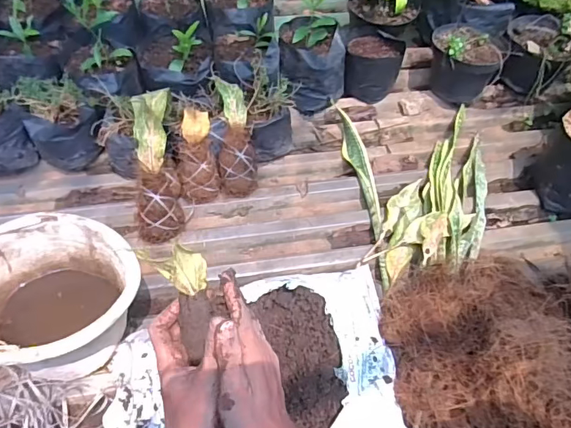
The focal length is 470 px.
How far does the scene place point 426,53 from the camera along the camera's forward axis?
3.836 ft

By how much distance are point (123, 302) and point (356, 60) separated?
0.76 meters

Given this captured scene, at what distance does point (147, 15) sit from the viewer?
1008mm

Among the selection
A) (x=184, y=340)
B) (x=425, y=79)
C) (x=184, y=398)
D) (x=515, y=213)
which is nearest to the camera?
(x=184, y=398)

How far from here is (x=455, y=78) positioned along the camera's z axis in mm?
1055

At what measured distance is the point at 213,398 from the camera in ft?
1.36

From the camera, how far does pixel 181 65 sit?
95.6cm

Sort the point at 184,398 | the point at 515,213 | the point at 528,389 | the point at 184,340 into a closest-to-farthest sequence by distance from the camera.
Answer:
the point at 184,398, the point at 184,340, the point at 528,389, the point at 515,213

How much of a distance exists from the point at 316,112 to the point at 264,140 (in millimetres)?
221

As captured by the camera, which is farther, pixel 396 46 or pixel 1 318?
pixel 396 46

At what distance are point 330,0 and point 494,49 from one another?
49.1cm

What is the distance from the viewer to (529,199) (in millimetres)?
951

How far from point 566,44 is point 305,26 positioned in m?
0.59

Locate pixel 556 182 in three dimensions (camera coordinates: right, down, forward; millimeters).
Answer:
(521, -61, 900)

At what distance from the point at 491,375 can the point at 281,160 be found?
57.4cm

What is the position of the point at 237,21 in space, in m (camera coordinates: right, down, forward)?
(-0.105, -0.419, 1.018)

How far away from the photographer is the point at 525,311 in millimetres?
694

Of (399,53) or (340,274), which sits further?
(399,53)

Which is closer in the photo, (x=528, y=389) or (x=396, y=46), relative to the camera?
(x=528, y=389)

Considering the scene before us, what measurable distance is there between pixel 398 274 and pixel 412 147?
1.096ft

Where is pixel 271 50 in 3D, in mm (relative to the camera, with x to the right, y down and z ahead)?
(-30, -348, 997)

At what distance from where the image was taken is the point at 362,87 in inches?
43.74

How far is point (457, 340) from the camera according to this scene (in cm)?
68.5
